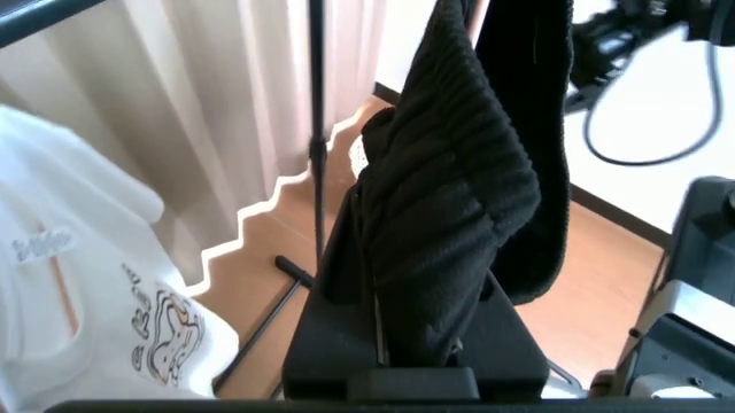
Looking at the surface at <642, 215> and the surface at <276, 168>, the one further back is the surface at <642, 215>.
